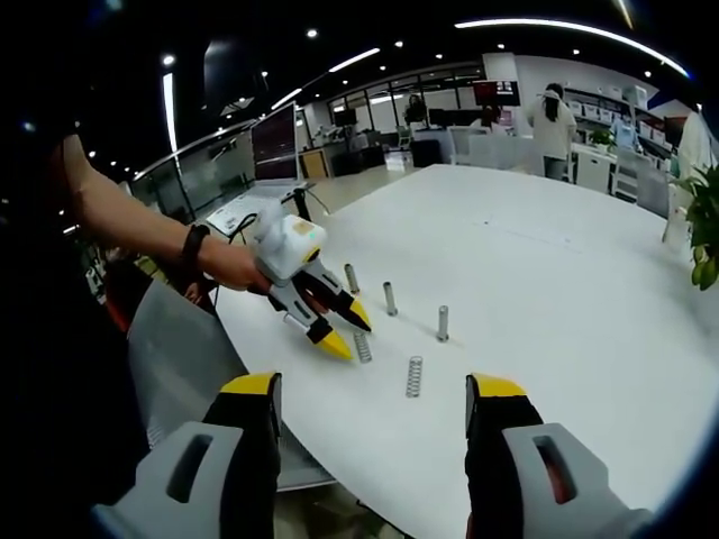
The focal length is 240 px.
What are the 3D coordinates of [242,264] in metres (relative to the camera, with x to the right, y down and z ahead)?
(-0.158, -0.012, 0.266)

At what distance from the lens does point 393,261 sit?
48.5 centimetres

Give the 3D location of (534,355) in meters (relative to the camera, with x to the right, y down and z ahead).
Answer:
(0.216, 0.107, 0.243)

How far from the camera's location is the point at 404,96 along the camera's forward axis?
14.663 feet

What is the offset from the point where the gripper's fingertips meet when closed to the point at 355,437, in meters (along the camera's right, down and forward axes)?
(-0.019, 0.121, 0.094)

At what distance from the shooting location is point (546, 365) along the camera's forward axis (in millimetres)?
225

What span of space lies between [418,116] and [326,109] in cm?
234.8

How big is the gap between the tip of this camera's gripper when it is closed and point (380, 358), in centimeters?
18.7

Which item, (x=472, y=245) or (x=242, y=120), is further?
(x=242, y=120)

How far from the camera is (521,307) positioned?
31.3cm

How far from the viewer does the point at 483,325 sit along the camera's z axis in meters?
0.307

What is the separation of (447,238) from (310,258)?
358 millimetres

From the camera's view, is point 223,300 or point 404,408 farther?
point 223,300

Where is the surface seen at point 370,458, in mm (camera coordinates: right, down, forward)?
(1, 196, 196)

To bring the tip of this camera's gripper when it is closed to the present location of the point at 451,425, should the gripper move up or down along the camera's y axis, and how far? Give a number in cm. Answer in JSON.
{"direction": "down", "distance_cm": 10.2}

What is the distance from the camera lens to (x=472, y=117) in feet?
13.459

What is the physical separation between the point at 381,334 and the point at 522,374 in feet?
0.679

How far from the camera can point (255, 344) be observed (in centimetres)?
36.7

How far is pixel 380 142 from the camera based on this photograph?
16.359 ft

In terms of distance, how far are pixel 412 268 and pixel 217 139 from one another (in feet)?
20.686

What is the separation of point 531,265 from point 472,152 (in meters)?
1.033

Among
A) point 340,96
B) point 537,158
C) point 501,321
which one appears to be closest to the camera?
point 501,321

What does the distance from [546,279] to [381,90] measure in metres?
6.110

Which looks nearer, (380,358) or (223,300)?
(380,358)

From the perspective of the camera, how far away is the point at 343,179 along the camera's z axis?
460.0 cm

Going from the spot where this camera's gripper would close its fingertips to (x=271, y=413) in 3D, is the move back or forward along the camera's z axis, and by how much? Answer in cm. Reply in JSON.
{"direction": "back", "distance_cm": 5.0}

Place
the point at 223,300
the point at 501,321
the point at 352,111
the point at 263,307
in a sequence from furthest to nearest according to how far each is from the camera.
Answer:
the point at 352,111, the point at 223,300, the point at 263,307, the point at 501,321
